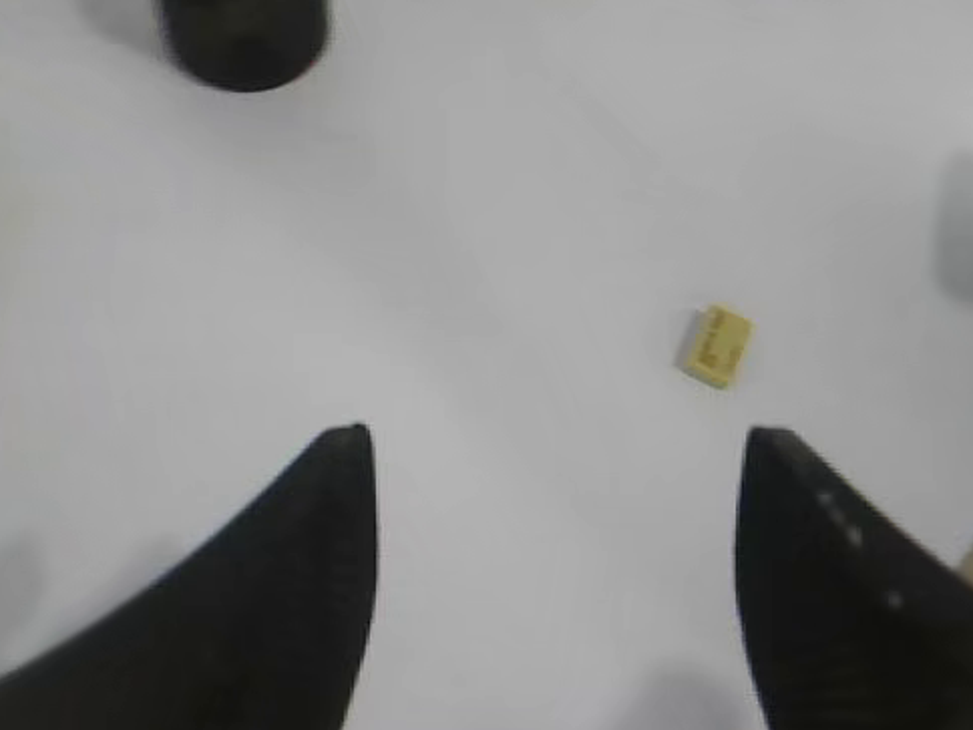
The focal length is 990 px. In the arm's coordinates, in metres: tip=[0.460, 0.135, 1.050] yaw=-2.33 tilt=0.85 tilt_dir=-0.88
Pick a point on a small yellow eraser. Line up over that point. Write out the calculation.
Small yellow eraser: at (716, 350)
Where the gripper would land: (435, 671)
Offset right in the image ≈ 0.116 m
Offset up in the image ≈ 0.131 m
Image right, in the arm's axes = (cos(yaw), sin(yaw)) = (cos(-2.33), sin(-2.33)) = (-0.688, -0.725)
Image up, in the arm's axes = (-sin(yaw), cos(yaw)) = (0.725, -0.688)
Move = offset right × image right + offset up × image up = 0.116 × (-0.688, -0.725) + 0.131 × (0.725, -0.688) = (0.015, -0.174) m
Goal = tip + move = (0.460, 0.135) + (0.015, -0.174) = (0.475, -0.039) m
Length of the move = √(0.015² + (-0.174)²) = 0.175 m
Lined up already (within 0.02 m)? 0.175 ≥ 0.02, so no
